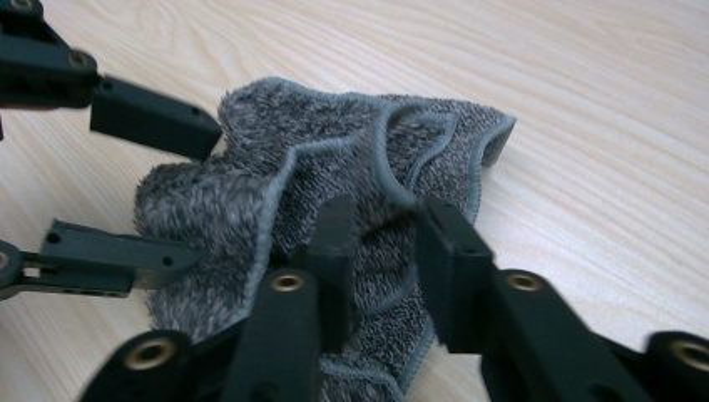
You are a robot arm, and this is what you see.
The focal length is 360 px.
Judging from the image, how far is pixel (502,225) from pixel (156,208)? Use cm. Number only.
=> 15.0
Which of pixel (624,143) and pixel (340,64) is at the front, depth-wise?
=> pixel (624,143)
Pixel (624,143) from pixel (189,230), distance? Use cm. Number only.
=> 21.9
Along the viewing direction, how far away is pixel (156,208)? Use cm. Number only.
=> 10.7
Let me know the depth of pixel (189,230). Use cm. Number only.
=> 10.4
Find the depth of pixel (678,156). Use cm. Number only.
=> 19.0
What's the z-distance of pixel (611,211) from the camera? Use cm. Number only.
=> 17.9
Can you measure pixel (678,156) to pixel (340,64)? Use cm. Number only.
=> 19.6
